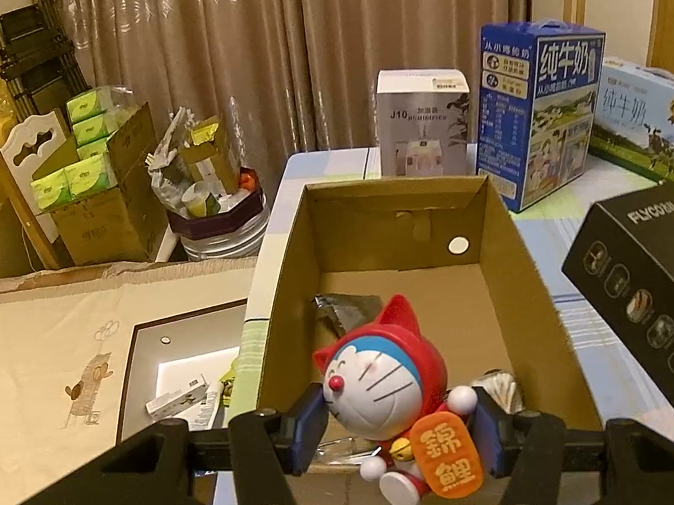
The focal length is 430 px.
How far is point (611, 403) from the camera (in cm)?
38.4
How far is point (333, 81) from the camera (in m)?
1.485
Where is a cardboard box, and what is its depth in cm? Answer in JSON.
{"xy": [540, 71], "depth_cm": 49.3}
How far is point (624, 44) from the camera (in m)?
0.785
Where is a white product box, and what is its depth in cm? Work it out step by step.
Pixel: (422, 107)
Endpoints: (377, 123), (468, 122)
Apparent size = √((468 − 377)² + (123 − 122)²) = 91 px
True size ≈ 13.2 cm
Depth = focal length × true size / apparent size = 430 × 13.2 / 91 = 62.4 cm
